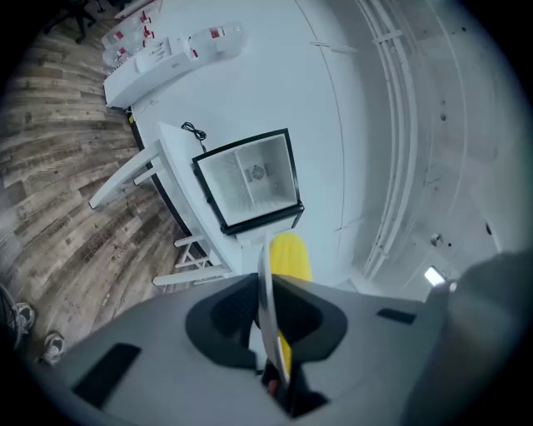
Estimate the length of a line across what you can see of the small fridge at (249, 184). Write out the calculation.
Real span ≈ 45.6 cm
Endpoints: (238, 140), (261, 228)
Span in the image = sqrt((261 - 238)^2 + (228 - 140)^2) = 91 px
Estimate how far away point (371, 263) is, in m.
2.00
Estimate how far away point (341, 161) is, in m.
1.32
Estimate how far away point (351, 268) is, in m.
2.59
